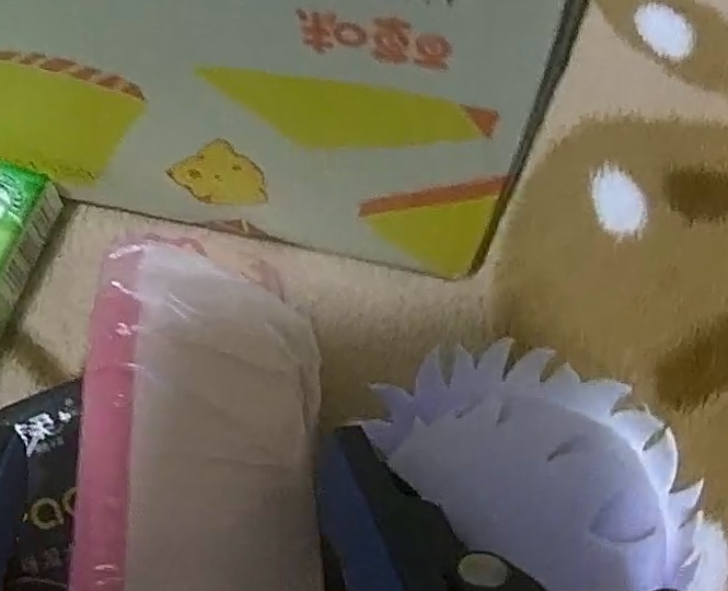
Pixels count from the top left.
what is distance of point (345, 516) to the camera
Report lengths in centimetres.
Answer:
10.4 cm.
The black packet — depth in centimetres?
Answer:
13.4 cm.
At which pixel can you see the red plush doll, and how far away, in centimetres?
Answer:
I don't see the red plush doll anywhere in the frame.
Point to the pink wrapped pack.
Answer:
(199, 526)
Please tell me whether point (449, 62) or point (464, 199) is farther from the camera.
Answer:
Point (464, 199).
